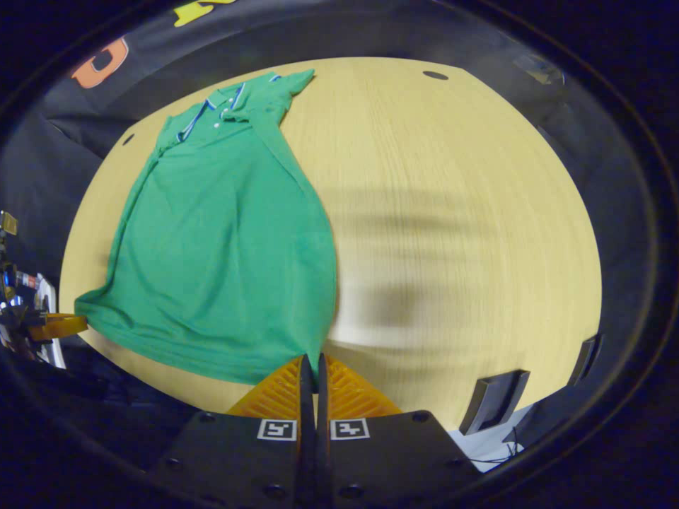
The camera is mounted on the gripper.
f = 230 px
**Give me the depth of pixel (484, 288). Use centimetres.**
16.7 cm

**closer to camera: pixel (366, 423) or pixel (223, 223)?**
pixel (366, 423)

**Which is at less depth: pixel (435, 309) or pixel (148, 229)?**
pixel (435, 309)

**Pixel (182, 314): less than 44 cm from camera? Yes or no?**
yes

**If I'm looking through this camera, how far away is pixel (423, 207)? Use centimetres.**
19.4 cm

